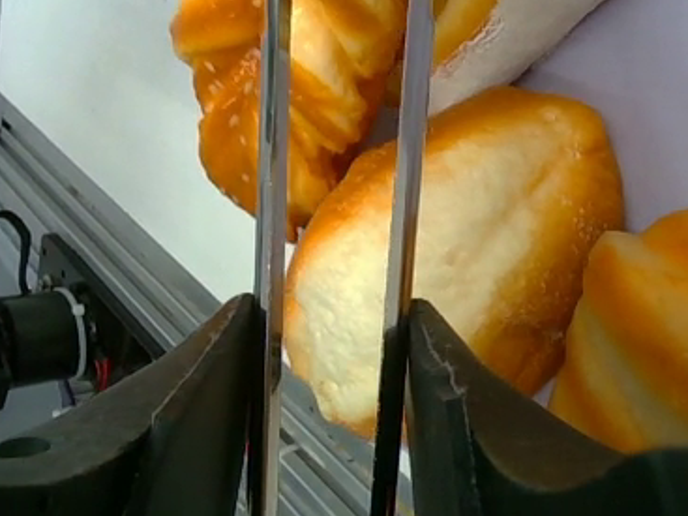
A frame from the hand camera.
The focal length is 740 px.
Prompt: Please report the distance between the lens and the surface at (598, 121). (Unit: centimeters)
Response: Maybe 21 cm.

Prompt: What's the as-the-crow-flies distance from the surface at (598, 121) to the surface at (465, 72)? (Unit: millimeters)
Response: About 42 mm.

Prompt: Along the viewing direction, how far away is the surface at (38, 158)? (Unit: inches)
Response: About 25 in.

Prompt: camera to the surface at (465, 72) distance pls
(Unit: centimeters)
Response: It's 22 cm away.

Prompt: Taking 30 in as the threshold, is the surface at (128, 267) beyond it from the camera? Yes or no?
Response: No

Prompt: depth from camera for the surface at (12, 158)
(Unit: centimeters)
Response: Somewhere near 67 cm.

